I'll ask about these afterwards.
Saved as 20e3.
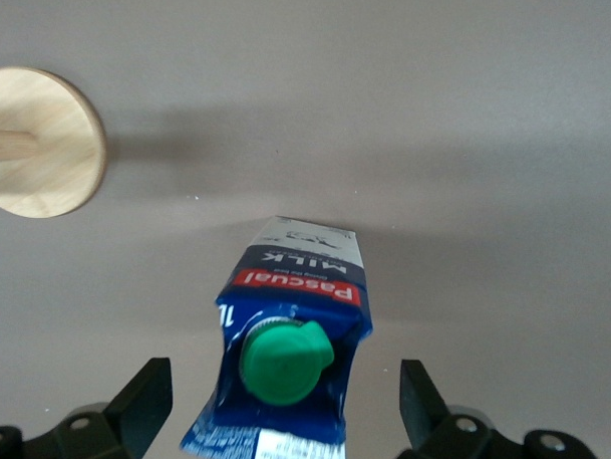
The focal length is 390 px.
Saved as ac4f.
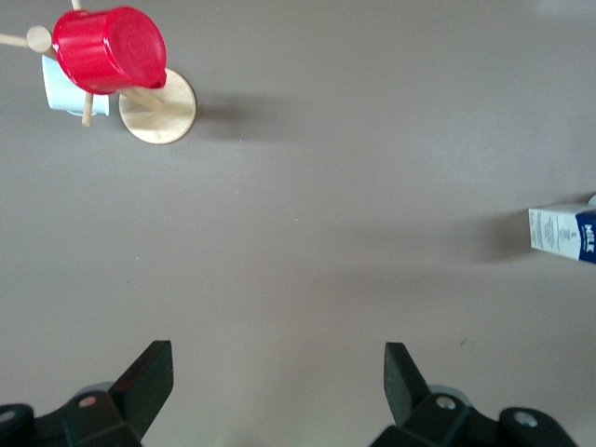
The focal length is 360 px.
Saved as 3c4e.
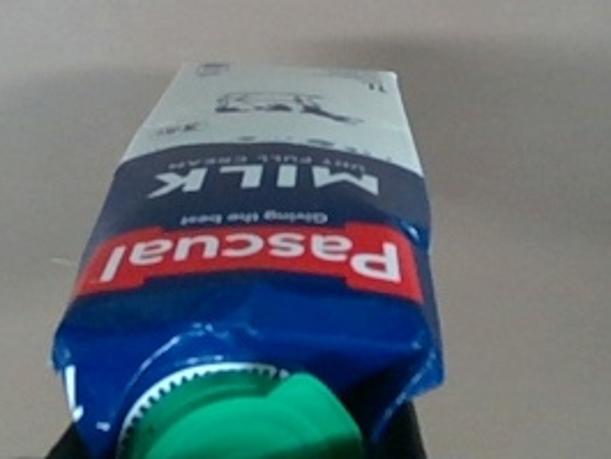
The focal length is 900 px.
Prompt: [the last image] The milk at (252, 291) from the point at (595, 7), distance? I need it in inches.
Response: 13.1 inches

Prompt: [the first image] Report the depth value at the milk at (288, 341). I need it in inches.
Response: 5.9 inches

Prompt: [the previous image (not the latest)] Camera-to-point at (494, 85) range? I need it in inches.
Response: 24.1 inches

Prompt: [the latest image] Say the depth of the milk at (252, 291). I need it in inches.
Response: 5.4 inches

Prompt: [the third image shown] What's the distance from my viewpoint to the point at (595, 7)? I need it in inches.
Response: 16.3 inches

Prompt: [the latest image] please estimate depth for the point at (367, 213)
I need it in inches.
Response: 6.5 inches

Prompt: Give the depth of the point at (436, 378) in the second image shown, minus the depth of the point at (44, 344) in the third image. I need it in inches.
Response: 8.3 inches

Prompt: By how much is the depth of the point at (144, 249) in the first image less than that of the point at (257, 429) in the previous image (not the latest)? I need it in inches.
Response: 13.1 inches

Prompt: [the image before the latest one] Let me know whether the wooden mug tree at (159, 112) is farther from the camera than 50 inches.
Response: No

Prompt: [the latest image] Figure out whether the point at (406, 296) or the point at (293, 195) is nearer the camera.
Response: The point at (406, 296)

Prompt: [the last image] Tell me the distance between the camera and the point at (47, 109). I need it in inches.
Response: 16.9 inches

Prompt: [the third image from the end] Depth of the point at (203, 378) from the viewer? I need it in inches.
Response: 14.9 inches

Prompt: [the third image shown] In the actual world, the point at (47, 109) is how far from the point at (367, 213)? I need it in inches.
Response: 11.9 inches

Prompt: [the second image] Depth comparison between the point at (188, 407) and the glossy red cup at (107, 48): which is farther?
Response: The point at (188, 407)

